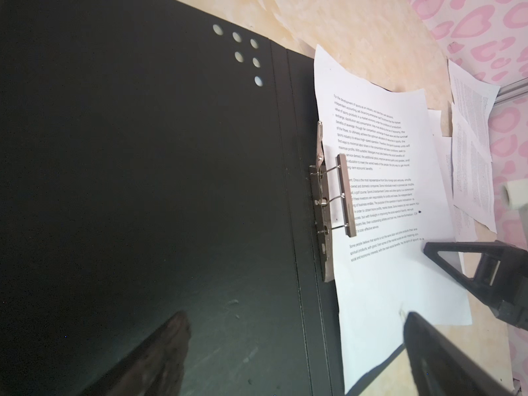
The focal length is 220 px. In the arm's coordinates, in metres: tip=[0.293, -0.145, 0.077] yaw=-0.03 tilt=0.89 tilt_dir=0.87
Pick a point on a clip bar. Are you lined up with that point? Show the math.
Clip bar: at (346, 195)
Spot straight below the gripper: (229, 297)
Offset right in the picture ≈ 0.090 m
Offset up in the picture ≈ 0.071 m
Picture right, in the arm's axes = (cos(yaw), sin(yaw)) = (cos(-0.03), sin(-0.03)) = (1.000, -0.030)
Picture up, in the arm's axes = (-sin(yaw), cos(yaw)) = (0.030, 1.000)
Move = offset right × picture right + offset up × picture up = 0.090 × (1.000, -0.030) + 0.071 × (0.030, 1.000) = (0.092, 0.068) m
New position = tip + move = (0.293, -0.145) + (0.092, 0.068) = (0.385, -0.077) m
Length of the move = √(0.092² + 0.068²) = 0.114 m
Lined up (within 0.02 m)? 0.114 ≥ 0.02, so no
